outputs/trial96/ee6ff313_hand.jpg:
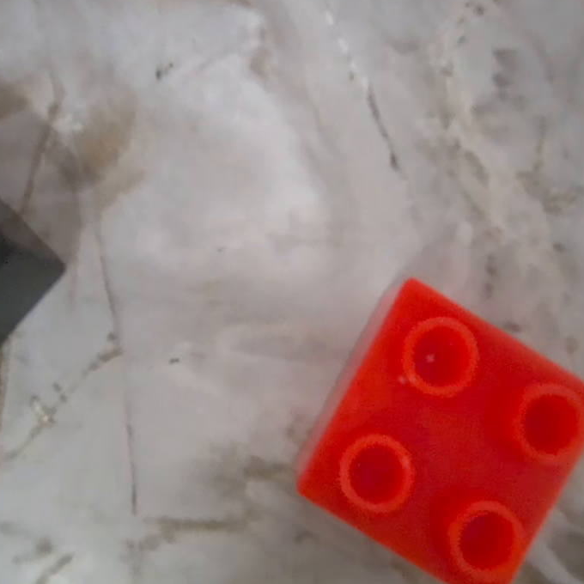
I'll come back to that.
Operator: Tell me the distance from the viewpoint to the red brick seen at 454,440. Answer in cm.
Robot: 7.7 cm
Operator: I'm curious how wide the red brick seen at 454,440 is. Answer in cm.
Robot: 3.2 cm
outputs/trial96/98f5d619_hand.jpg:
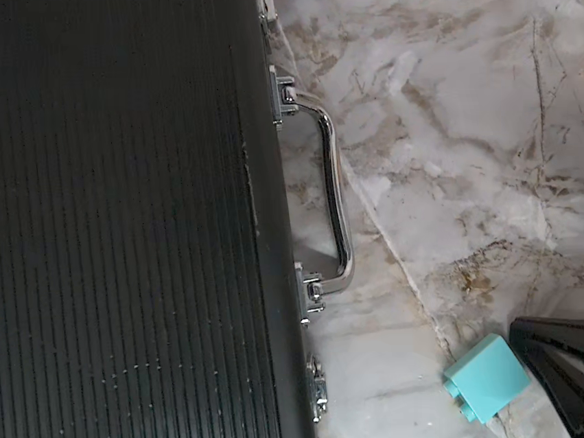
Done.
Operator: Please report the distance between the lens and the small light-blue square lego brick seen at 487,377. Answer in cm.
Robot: 27.1 cm
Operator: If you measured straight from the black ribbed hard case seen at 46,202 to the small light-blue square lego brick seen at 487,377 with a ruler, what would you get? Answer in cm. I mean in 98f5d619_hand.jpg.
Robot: 24.7 cm
